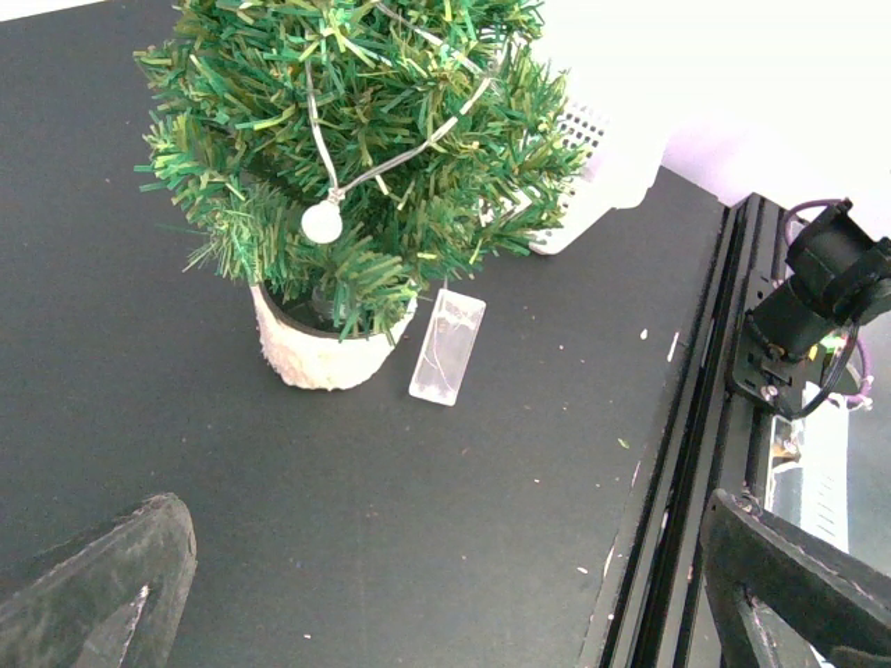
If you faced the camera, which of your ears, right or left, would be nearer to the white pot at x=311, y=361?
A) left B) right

B) right

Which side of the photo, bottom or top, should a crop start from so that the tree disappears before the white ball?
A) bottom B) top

B) top

